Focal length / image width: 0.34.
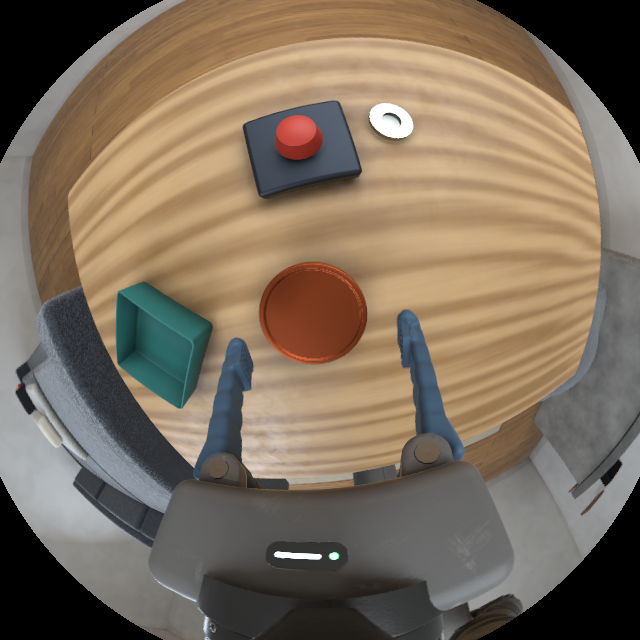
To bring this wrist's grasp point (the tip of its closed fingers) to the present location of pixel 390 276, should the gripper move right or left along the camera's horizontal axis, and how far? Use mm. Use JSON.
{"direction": "right", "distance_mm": 81}

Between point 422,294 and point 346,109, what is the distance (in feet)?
0.807

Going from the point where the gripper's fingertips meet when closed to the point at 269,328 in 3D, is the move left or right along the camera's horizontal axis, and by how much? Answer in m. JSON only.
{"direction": "left", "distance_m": 0.051}

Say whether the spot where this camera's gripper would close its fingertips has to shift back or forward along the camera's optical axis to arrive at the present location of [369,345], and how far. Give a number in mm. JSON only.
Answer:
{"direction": "forward", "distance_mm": 95}

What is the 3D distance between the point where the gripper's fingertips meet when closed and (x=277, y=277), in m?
0.069

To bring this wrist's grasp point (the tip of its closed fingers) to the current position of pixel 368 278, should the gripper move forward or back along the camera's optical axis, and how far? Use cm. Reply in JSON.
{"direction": "forward", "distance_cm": 6.3}

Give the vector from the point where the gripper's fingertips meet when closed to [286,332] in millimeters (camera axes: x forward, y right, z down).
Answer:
(33, -34, -5)

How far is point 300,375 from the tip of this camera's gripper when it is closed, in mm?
131

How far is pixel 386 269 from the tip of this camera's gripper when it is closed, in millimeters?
121

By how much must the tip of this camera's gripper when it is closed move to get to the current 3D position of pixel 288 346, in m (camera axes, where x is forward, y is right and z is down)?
(0.039, -0.033, 0.010)

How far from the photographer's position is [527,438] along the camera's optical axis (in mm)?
1642

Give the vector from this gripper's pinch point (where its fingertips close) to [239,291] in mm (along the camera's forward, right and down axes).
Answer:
(70, -99, -52)

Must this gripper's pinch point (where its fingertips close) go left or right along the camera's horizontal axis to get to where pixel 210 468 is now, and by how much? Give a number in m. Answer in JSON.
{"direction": "left", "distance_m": 0.044}

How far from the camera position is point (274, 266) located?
235 millimetres

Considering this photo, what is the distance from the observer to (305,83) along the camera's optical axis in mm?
144

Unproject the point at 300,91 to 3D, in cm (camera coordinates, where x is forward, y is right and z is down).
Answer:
(15.0, -2.3, -27.1)

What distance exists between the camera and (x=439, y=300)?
0.809ft

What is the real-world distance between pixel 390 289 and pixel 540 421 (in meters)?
2.929

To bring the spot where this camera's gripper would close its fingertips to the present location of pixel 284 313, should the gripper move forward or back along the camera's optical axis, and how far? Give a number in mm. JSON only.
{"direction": "forward", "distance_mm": 26}

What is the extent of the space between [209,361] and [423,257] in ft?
1.056
